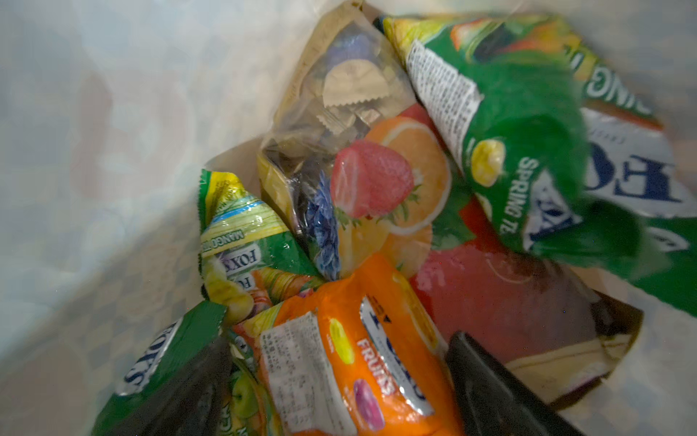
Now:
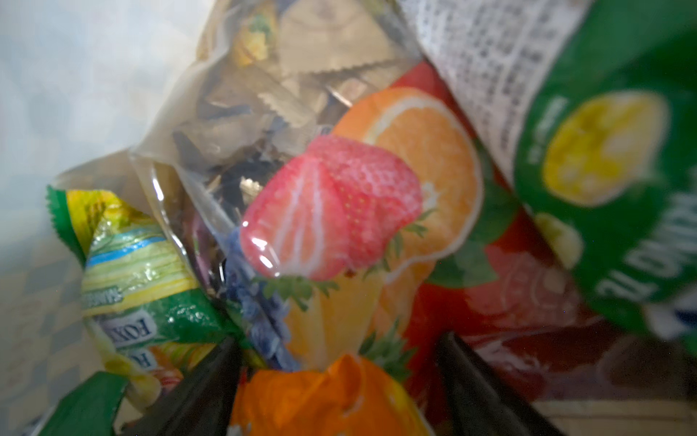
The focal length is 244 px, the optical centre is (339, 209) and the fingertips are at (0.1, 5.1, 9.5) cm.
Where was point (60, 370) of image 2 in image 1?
[177, 300]
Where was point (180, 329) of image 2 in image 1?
[274, 258]
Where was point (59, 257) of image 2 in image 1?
[191, 219]
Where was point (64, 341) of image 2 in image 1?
[183, 279]
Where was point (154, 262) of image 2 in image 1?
[261, 215]
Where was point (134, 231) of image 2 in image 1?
[248, 197]
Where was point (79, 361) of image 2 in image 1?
[186, 295]
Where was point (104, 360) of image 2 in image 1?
[207, 293]
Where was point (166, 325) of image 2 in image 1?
[267, 255]
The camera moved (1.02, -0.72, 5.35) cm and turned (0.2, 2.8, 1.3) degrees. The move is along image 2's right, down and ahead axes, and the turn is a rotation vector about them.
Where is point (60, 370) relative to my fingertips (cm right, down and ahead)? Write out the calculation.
Match in image 1: (177, 300)
Lens distortion: small
Without the rotation = (177, 300) rotated by (-0.2, -2.8, -1.3) degrees = (161, 308)
Shift in x = 161 - 60 = 101 px
Pixels from centre = 161 - 339 = -178 px
Depth = (focal length · move right - pixels from centre · move ahead) / shift = (244 · 1.02 - (-178) · 5.35) / 101 = (248.88 - (-952.3)) / 101 = 1201.18 / 101 = 11.9 cm
Right of the camera ≈ -13.6 cm
Down from the camera ≈ 7.4 cm
From the fingertips = (right, down, depth) - fingertips = (-13.6, 7.4, 11.9) - (0.1, 5.1, 9.5) = (-13.7, 2.3, 2.4) cm
Between the fingers? no
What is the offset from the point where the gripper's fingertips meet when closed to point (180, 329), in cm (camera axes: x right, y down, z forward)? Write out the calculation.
Match in image 1: (274, 258)
Lens distortion: small
Without the rotation = (274, 258) rotated by (-0.2, -2.8, -1.3) degrees = (262, 261)
Shift in x = 262 - 180 = 82 px
Pixels from centre = 262 - 339 = -77 px
Depth = (focal length · move right - pixels from centre · move ahead) / shift = (244 · 1.02 - (-77) · 5.35) / 82 = (248.88 - (-411.95)) / 82 = 660.83 / 82 = 8.1 cm
Right of the camera ≈ -5.3 cm
Down from the camera ≈ 3.7 cm
From the fingertips = (right, down, depth) - fingertips = (-5.3, 3.7, 8.1) - (0.1, 5.1, 9.5) = (-5.4, -1.4, -1.4) cm
Between the fingers? no
